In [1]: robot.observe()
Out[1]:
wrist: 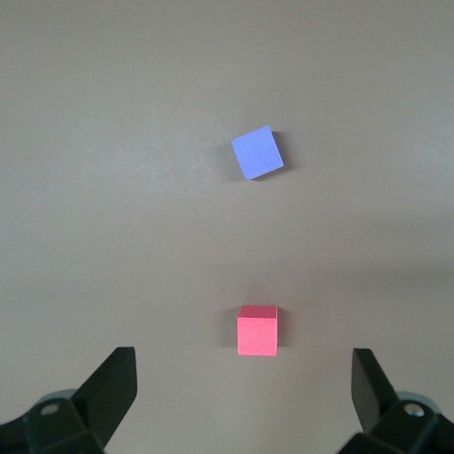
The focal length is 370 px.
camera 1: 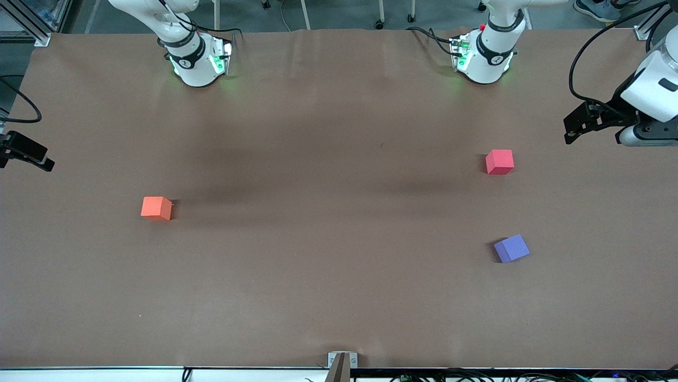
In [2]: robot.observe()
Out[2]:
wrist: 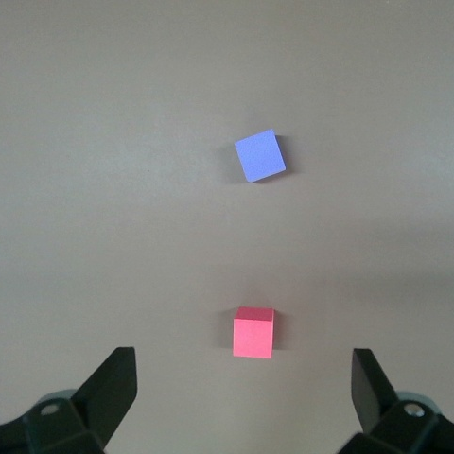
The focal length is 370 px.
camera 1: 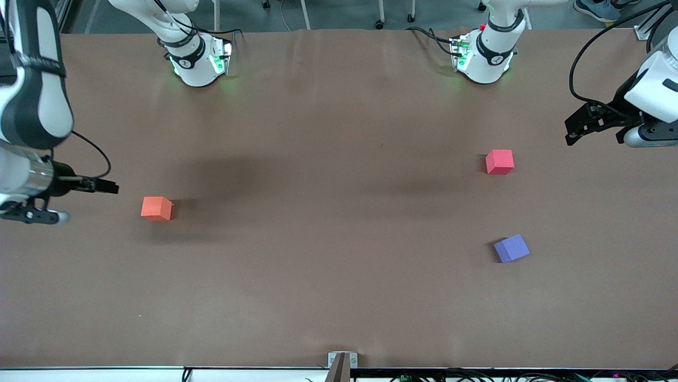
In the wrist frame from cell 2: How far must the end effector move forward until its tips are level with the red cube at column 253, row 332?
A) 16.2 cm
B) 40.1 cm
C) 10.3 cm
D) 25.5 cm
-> B
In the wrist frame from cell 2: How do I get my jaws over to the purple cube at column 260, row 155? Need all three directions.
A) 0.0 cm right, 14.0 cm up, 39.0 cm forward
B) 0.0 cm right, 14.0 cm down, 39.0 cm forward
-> A
